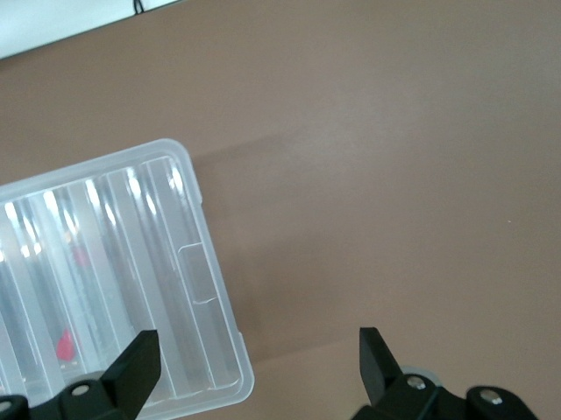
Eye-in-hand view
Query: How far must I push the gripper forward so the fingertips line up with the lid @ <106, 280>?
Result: 0.327m
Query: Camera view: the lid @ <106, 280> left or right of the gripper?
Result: left
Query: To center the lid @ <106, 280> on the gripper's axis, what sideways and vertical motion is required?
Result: 0.245m left, 0.080m down
